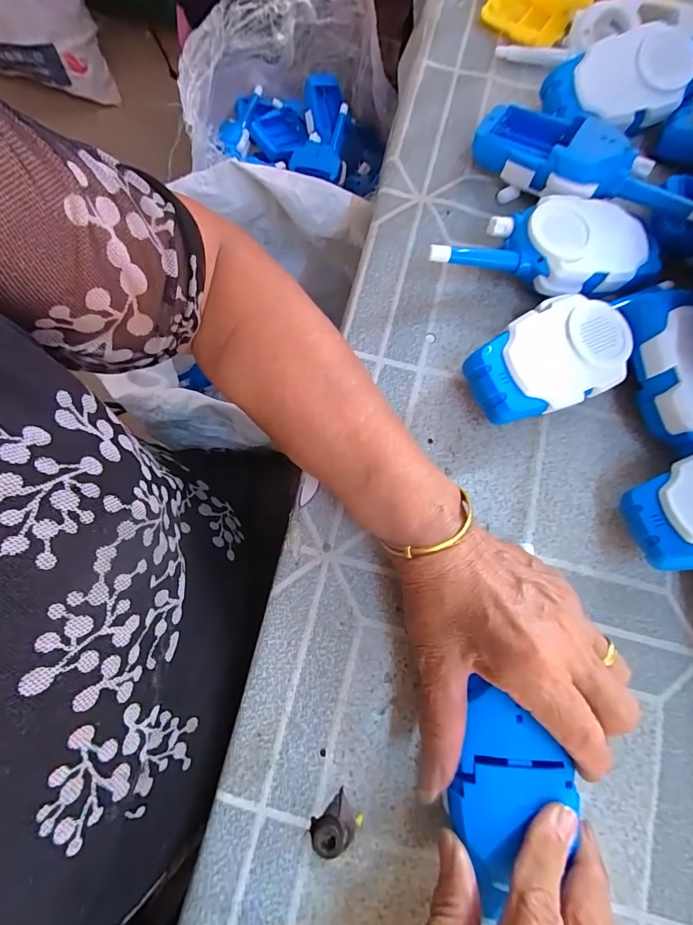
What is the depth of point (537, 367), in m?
0.24
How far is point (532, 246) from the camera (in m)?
0.26
